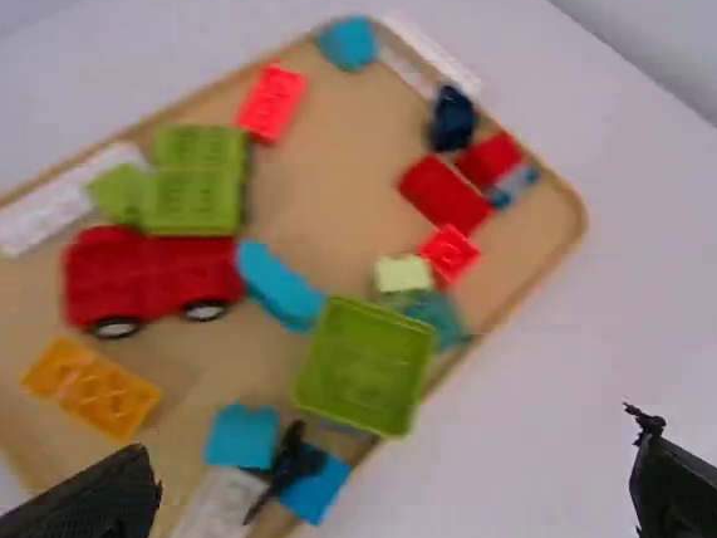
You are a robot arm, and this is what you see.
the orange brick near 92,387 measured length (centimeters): 6
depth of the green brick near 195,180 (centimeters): 29
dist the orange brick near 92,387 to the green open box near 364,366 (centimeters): 14
